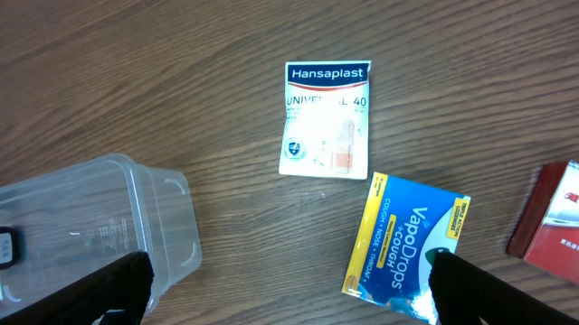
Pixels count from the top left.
Is the horizontal gap from the box seen at 414,212 to the left edge bigger than half the image width?
Yes
If the camera pans right, will the container seen at 103,208 drift toward the middle of the frame?
No
